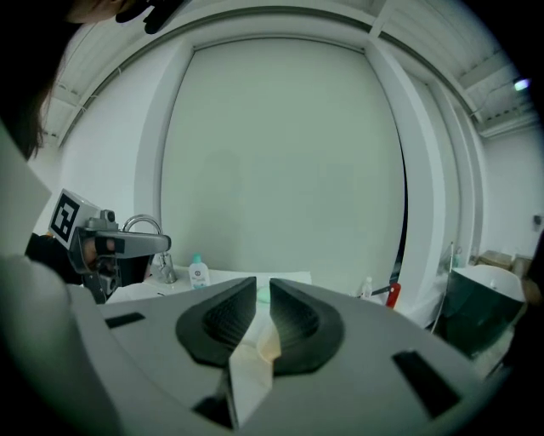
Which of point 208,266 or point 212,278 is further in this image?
point 208,266

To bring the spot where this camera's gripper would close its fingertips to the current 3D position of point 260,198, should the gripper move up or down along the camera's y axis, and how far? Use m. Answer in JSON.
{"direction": "up", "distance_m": 0.137}

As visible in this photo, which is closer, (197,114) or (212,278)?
(212,278)

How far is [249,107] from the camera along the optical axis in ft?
1.864

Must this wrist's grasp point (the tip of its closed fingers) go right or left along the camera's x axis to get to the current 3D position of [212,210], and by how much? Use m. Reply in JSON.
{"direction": "left", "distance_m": 0.267}

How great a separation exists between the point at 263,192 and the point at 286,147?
247 mm

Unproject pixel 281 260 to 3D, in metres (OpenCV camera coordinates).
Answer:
(0.072, 0.222, 0.635)

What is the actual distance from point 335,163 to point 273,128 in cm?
36.3

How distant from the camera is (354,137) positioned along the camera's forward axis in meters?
0.574

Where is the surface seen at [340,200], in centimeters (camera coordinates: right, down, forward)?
(37.3, -8.3, 60.7)

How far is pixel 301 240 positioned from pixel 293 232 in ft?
0.188

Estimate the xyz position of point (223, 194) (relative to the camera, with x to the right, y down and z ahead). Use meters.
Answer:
(-0.211, -0.107, 0.601)

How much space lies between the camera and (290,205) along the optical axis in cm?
60.9

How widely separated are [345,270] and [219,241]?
71.7 centimetres

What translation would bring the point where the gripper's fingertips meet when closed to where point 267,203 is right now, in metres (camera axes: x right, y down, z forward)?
(0.005, -0.113, 0.500)

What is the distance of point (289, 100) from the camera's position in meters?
0.562

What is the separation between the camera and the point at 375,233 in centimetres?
62.2

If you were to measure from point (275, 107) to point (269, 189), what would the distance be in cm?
45.6

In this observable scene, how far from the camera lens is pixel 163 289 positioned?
341mm

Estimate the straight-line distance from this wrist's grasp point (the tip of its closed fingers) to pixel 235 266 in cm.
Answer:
58.8

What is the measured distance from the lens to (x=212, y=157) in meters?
0.589

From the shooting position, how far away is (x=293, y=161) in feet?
1.941

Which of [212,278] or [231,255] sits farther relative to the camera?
[231,255]

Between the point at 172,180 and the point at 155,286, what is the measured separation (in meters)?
0.529

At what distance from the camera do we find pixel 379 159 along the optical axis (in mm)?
580
